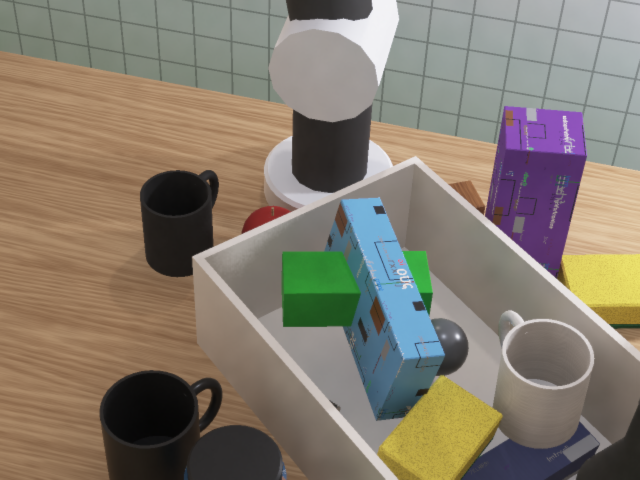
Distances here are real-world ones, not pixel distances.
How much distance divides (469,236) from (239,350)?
25.4cm

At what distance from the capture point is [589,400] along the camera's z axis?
1098 millimetres

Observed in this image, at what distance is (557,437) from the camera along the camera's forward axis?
102.7 centimetres

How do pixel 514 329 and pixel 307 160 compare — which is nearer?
pixel 514 329

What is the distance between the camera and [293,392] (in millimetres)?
1009

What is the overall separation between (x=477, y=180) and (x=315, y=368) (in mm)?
338

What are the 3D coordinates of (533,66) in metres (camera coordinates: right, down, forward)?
(0.274, -0.223, 1.534)

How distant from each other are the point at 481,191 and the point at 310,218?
0.916 ft

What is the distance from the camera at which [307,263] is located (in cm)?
107.3

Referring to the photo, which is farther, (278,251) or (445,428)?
(278,251)

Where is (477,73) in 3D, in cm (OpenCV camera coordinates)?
(20.6, -21.8, 156.4)

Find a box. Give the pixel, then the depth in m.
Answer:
[385,311], 1.000 m

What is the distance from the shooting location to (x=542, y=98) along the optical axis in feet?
5.132

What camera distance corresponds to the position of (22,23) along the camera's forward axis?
1.704 m

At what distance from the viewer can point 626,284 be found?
119.6 centimetres

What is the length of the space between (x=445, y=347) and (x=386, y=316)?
9.5 centimetres

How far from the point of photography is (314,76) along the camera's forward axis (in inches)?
45.55
